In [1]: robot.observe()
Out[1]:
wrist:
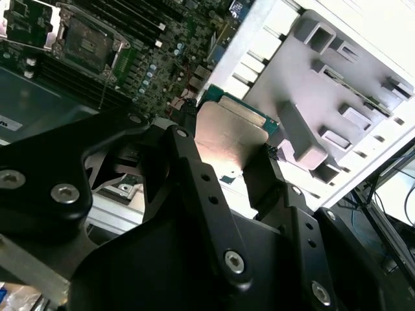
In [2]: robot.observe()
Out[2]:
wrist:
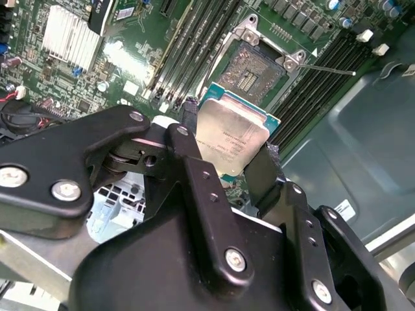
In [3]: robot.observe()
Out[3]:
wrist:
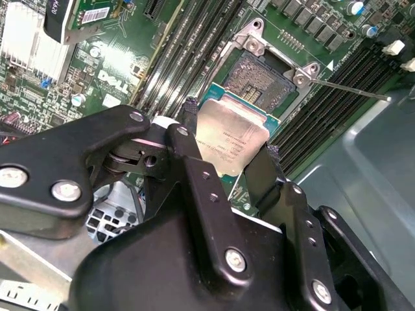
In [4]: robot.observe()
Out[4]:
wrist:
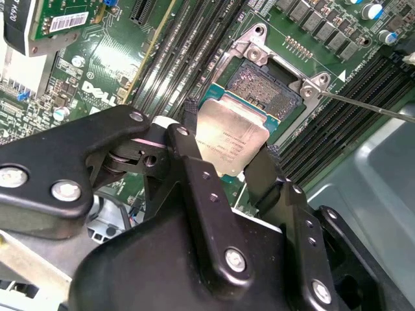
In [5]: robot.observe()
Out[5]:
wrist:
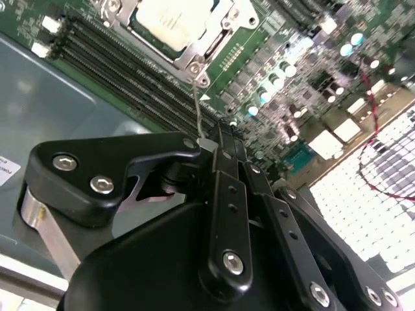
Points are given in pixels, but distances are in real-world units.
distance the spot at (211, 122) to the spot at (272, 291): 16.7 centimetres
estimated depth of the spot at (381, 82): 18.8 centimetres
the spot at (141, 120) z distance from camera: 22.1 centimetres
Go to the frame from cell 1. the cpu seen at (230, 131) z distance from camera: 14.6 centimetres
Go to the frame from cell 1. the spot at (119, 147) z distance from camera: 9.8 centimetres
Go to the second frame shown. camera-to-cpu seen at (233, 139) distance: 14.6 centimetres
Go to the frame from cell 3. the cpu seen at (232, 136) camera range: 14.6 centimetres
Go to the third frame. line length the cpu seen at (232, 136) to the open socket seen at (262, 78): 8.1 centimetres
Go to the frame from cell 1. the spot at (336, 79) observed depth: 37.0 centimetres
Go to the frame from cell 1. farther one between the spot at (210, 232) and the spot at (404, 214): the spot at (404, 214)
